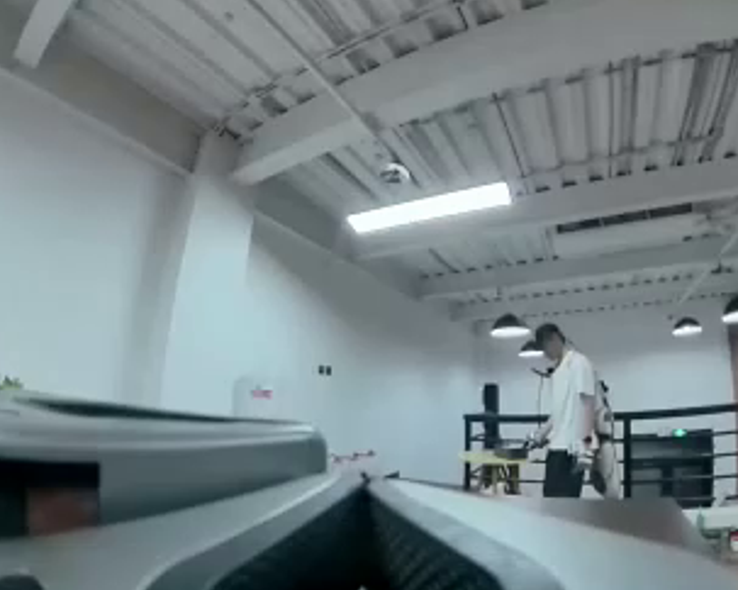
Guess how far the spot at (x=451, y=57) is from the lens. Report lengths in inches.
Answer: 67.9in from the camera.
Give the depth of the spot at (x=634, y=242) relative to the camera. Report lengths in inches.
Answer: About 128.2in from the camera.
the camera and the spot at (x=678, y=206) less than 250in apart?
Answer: yes
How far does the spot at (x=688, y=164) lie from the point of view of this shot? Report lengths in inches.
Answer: About 99.3in.
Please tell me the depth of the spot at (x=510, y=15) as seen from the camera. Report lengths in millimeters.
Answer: 1604mm from the camera.
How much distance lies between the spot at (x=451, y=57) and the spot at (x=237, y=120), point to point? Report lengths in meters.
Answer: About 1.610m.
